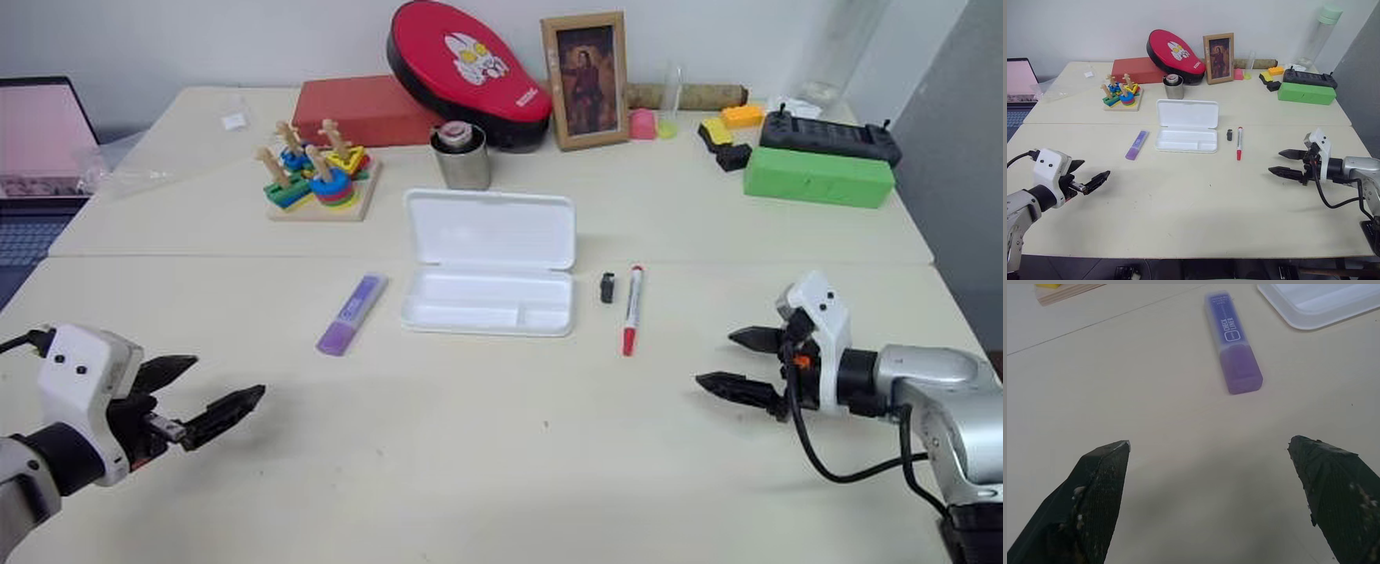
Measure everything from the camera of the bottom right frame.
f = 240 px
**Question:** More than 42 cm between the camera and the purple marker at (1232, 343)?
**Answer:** Nope

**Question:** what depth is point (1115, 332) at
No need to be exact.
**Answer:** 25 cm

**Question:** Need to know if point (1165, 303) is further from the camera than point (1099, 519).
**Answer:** Yep

